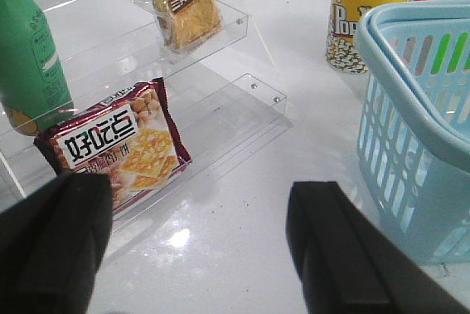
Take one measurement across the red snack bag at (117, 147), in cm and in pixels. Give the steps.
Real span ≈ 11.9 cm
Edge pixels: (95, 104), (143, 197)
Span in pixels = sqrt((143 - 95)^2 + (197 - 104)^2) = 105 px
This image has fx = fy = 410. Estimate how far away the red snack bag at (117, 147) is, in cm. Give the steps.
Distance from the camera = focal length * real span / span in pixels = 410 * 11.9 / 105 = 46.5 cm
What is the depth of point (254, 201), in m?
0.47
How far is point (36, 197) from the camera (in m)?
0.10
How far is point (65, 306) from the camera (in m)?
0.07
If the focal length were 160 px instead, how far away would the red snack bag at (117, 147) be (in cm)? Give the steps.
Distance from the camera = focal length * real span / span in pixels = 160 * 11.9 / 105 = 18.1 cm
